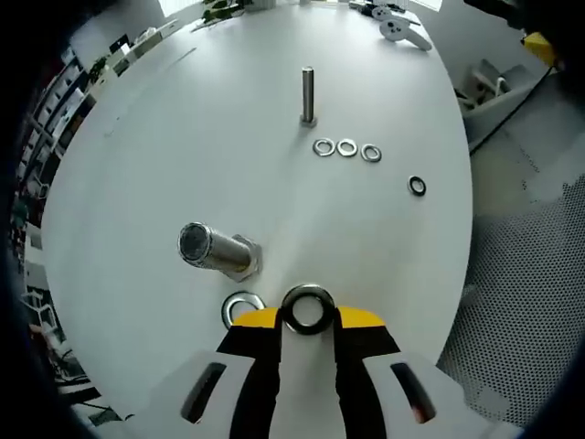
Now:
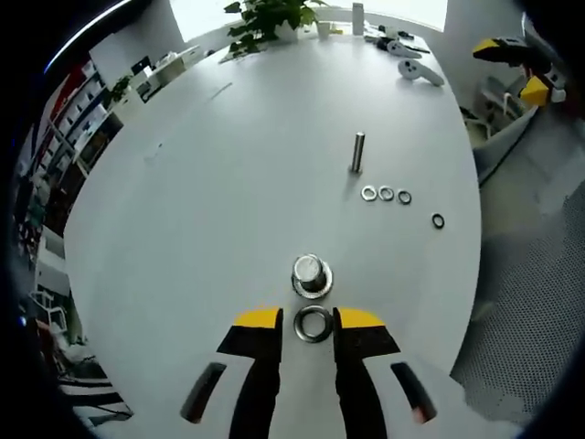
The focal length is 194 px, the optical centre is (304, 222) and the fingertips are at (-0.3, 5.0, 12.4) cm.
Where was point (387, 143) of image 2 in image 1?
[360, 99]
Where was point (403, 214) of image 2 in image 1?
[372, 175]
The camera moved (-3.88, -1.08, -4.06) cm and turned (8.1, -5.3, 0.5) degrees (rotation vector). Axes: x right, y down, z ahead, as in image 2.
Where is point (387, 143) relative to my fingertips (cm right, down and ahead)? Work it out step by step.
Match in image 1: (360, 99)
Lens distortion: too large to triangulate
Depth by eye ≈ 24.2 cm
Right of the camera ≈ 11.7 cm
Down from the camera ≈ -11.4 cm
From the fingertips = (right, down, depth) − fingertips = (11.7, -11.4, 24.2) − (-0.3, 5.0, 12.4) = (12.0, -16.4, 11.8) cm
Is that point where the fingertips would close? no
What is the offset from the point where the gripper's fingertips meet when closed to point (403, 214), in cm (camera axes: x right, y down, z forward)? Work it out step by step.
Match in image 1: (372, 175)
Lens distortion: too large to triangulate
Depth by eye ≈ 19.5 cm
Right of the camera ≈ 10.9 cm
Down from the camera ≈ -0.9 cm
From the fingertips = (right, down, depth) − fingertips = (10.9, -0.9, 19.5) − (-0.3, 5.0, 12.4) = (11.2, -5.9, 7.1) cm
Is that point where the fingertips would close? no
